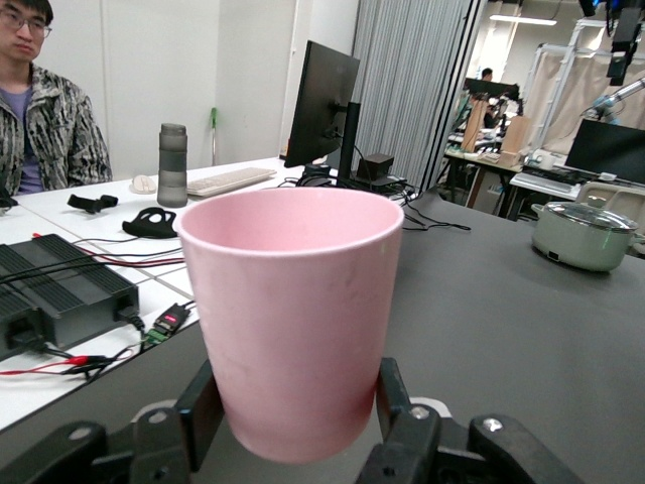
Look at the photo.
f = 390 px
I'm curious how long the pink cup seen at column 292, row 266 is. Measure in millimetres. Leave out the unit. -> 97
